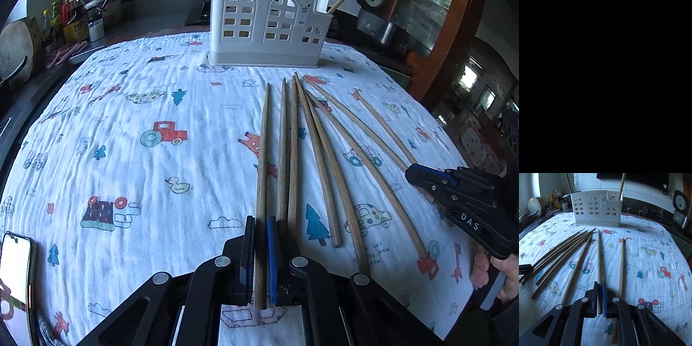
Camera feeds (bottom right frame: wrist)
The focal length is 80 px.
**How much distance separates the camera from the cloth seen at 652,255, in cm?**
19.1

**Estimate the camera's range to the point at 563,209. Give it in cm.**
70.1

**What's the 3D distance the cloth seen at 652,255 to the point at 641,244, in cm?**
4.8

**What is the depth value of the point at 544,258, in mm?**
166

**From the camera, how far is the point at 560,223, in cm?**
34.5

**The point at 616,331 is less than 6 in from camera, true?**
yes

